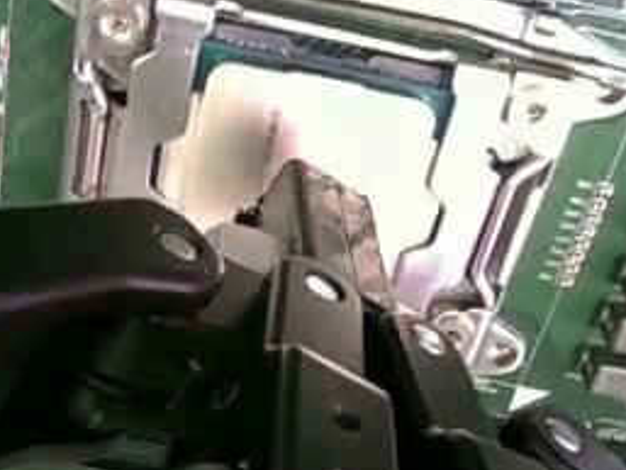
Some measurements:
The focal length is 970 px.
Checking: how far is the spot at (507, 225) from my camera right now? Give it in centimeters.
Looks like 17.6 centimeters.
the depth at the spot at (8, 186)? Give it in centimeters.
17.8 centimeters.
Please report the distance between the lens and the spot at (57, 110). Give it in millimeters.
The spot at (57, 110) sits about 171 millimeters away.
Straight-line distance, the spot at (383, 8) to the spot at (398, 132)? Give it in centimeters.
Around 2.0 centimeters, point to point.
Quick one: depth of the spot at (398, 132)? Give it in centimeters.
It's about 16.5 centimeters away.
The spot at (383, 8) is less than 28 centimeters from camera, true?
Yes.
